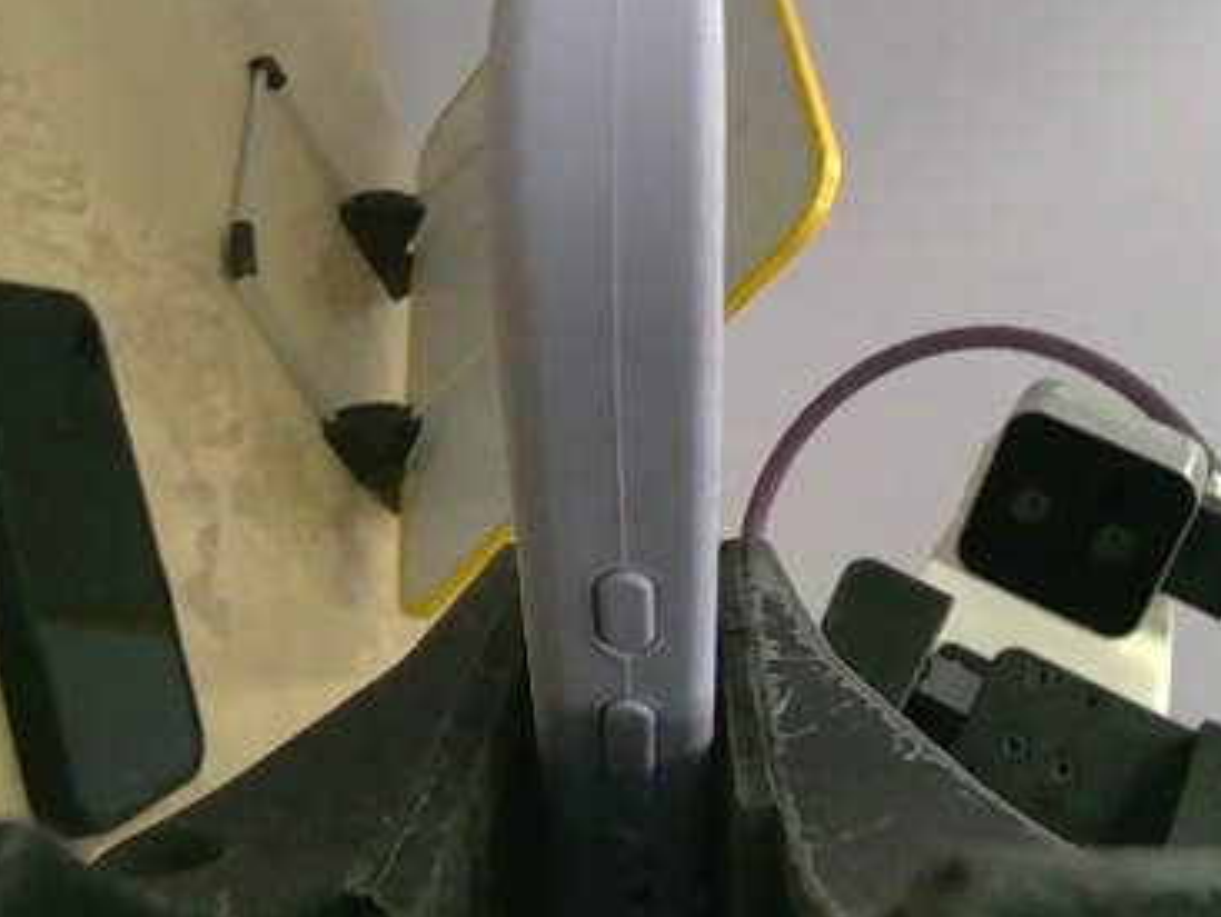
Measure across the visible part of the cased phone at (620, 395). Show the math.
Actual span ≈ 1.2 cm
Edges: (502, 395), (718, 395)
Span in the image = 718 - 502 = 216 px
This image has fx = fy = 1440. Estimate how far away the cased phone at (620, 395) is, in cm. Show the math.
Distance = focal length × actual span / span in the image = 1440 × 1.2 / 216 = 8.0 cm
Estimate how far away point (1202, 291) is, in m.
0.835
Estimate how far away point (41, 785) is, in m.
0.361
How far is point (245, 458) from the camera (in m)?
0.547
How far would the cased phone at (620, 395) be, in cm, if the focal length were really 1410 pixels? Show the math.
Distance = focal length × actual span / span in the image = 1410 × 1.2 / 216 = 7.8 cm
